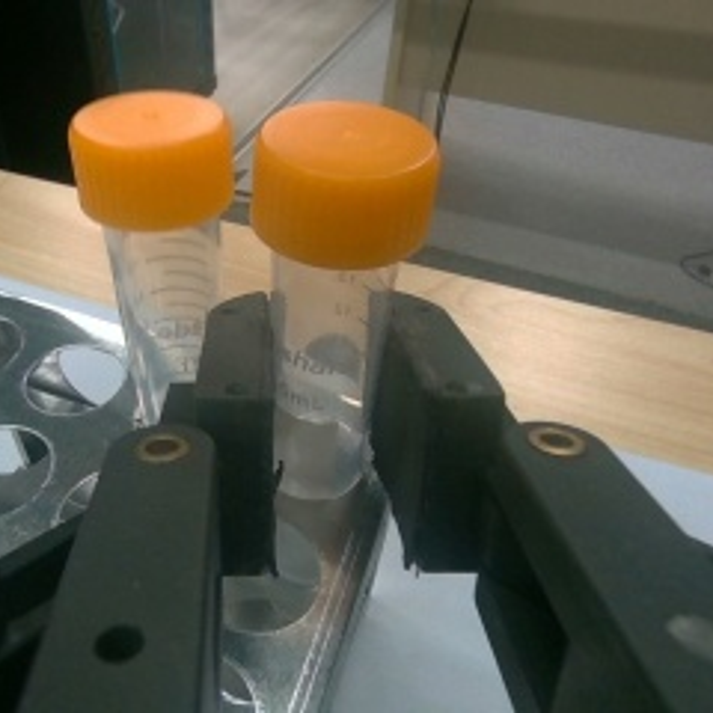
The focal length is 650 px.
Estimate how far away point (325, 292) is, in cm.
6.7
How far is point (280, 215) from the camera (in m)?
0.061
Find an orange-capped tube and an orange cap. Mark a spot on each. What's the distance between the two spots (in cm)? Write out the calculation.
Orange-capped tube: at (349, 161), depth ≈ 5.9 cm
Orange cap: at (147, 138), depth ≈ 7.8 cm
Offset across the image ≈ 2.4 cm
Depth offset = 7.8 - 5.9 = 1.9 cm
Total distance = √(offset across the image² + depth offset²) = √(2.4² + 1.9²) = 3.1 cm
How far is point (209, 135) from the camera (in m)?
0.080
